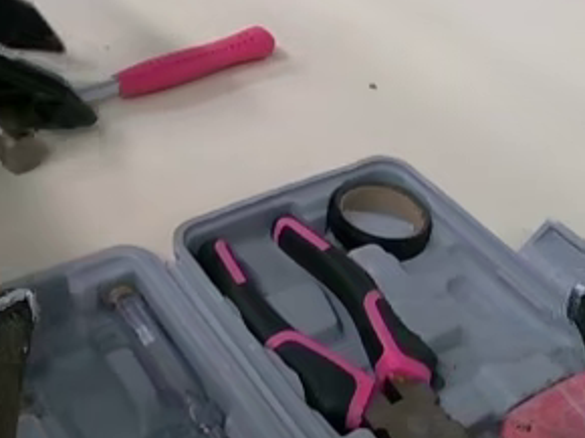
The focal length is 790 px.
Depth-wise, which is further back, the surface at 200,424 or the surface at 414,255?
the surface at 414,255
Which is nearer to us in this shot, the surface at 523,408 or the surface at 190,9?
the surface at 523,408
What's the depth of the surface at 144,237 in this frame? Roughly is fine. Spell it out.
thirty-five centimetres
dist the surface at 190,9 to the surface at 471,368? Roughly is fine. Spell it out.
thirty-three centimetres
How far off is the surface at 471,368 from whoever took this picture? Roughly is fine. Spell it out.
thirty centimetres
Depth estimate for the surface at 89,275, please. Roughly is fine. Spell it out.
thirty centimetres
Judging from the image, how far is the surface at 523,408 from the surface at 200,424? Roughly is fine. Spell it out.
eleven centimetres
